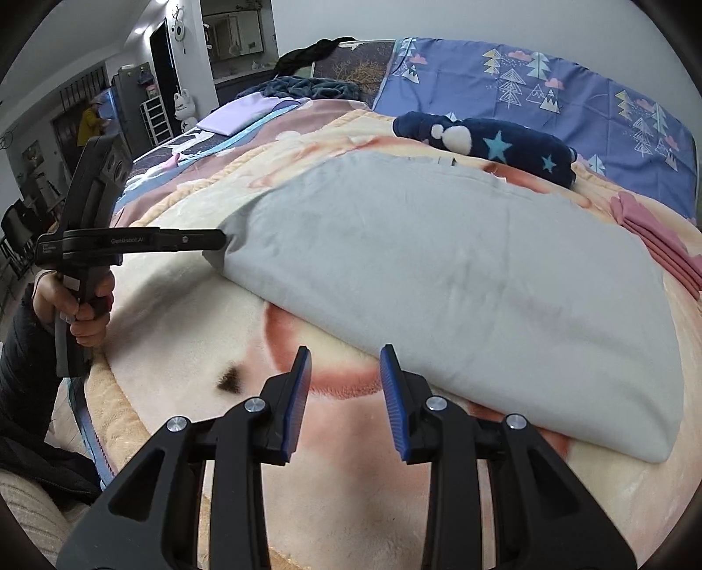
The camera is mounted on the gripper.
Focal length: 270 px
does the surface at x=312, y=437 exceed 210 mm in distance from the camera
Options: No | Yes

No

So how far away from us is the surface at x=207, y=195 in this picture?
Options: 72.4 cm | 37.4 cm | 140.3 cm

37.4 cm

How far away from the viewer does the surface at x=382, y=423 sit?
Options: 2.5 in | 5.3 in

5.3 in

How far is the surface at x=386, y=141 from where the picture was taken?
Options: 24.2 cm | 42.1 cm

42.1 cm

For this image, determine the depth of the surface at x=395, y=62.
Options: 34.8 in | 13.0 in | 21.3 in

34.8 in

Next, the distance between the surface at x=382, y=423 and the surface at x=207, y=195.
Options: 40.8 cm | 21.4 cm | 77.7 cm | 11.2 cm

40.8 cm

